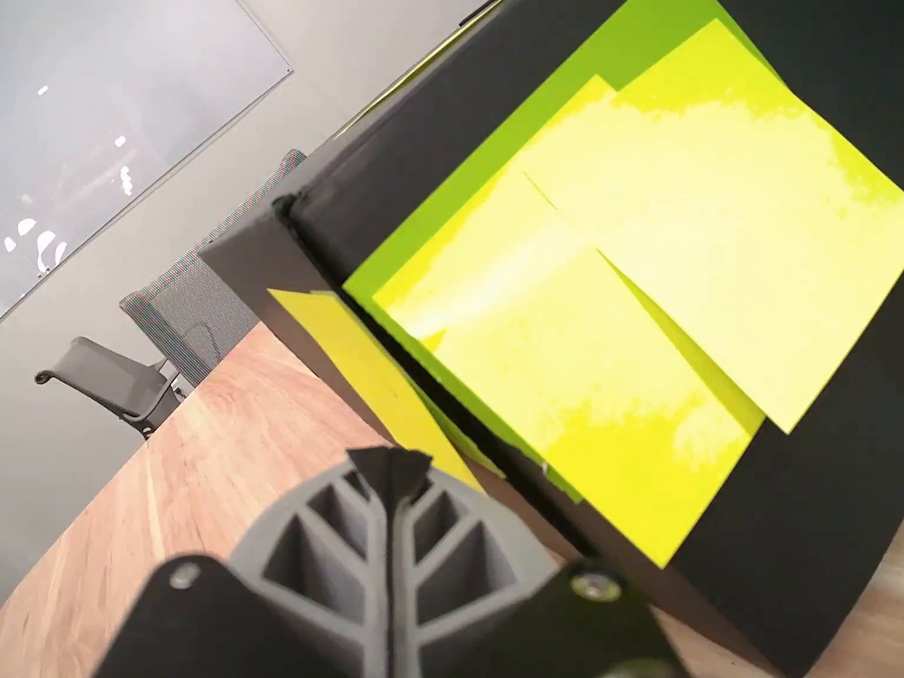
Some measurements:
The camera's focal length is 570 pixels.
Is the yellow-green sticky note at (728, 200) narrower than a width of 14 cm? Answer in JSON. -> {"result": true}
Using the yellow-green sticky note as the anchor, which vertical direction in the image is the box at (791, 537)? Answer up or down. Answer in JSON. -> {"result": "down"}
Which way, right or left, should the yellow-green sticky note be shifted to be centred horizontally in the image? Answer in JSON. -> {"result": "left"}
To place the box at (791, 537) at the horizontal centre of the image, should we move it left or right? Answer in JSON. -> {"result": "left"}
